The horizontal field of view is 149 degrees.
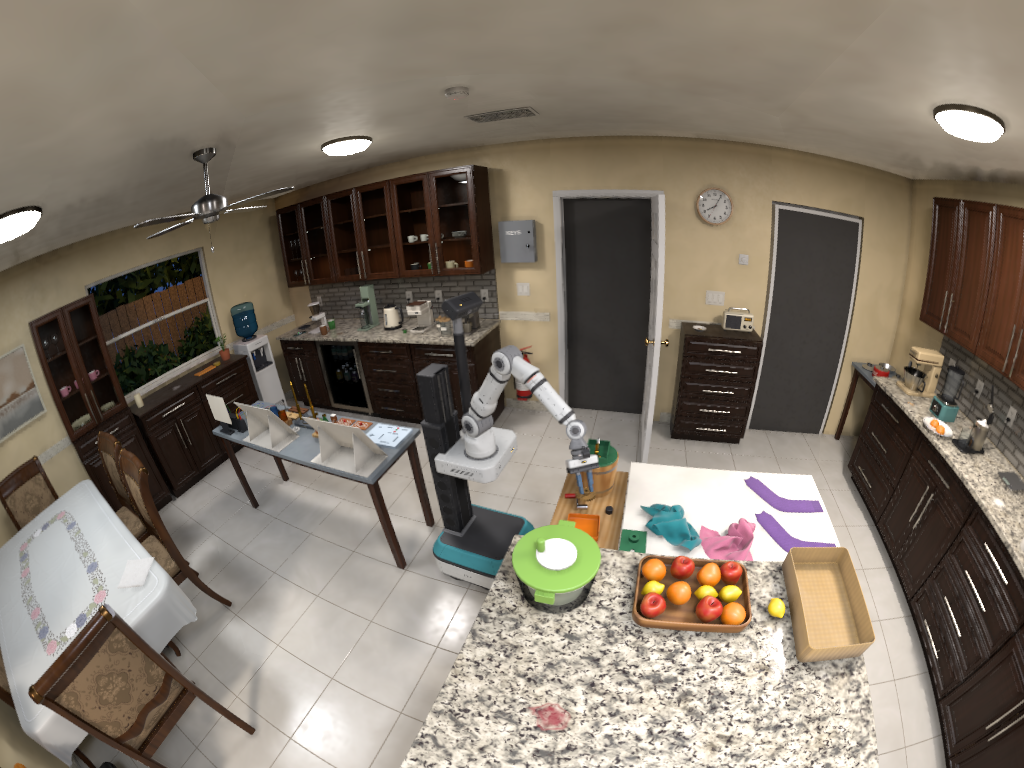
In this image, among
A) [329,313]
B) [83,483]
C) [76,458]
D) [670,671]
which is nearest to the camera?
[670,671]

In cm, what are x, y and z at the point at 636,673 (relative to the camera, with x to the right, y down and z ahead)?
(30.6, 71.1, 75.5)

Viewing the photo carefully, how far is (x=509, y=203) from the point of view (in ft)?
10.190

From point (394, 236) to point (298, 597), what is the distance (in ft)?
9.569

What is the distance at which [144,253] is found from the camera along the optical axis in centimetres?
239.3

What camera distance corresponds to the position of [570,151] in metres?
2.761

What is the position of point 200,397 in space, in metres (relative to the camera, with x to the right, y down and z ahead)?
(-2.898, 0.126, 2.876)

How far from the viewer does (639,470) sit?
164.6cm

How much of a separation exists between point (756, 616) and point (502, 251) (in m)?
3.081

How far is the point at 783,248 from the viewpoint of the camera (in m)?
2.508

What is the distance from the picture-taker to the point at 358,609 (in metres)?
1.875

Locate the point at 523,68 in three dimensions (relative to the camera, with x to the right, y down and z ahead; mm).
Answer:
(45, -1234, 1201)

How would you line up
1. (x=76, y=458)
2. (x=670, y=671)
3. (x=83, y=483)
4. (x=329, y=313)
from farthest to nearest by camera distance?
1. (x=329, y=313)
2. (x=76, y=458)
3. (x=83, y=483)
4. (x=670, y=671)

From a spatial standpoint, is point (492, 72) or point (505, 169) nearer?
point (492, 72)

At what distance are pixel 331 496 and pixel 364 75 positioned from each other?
2802 mm

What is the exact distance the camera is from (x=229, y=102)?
909mm

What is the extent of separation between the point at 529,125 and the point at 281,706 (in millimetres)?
3704

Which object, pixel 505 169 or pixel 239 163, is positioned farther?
pixel 505 169

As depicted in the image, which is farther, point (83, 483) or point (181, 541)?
point (181, 541)

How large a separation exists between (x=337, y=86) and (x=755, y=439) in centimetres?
384.4

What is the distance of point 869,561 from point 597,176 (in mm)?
3463

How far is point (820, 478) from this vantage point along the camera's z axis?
245.9 cm

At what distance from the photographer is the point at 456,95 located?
55.15 inches
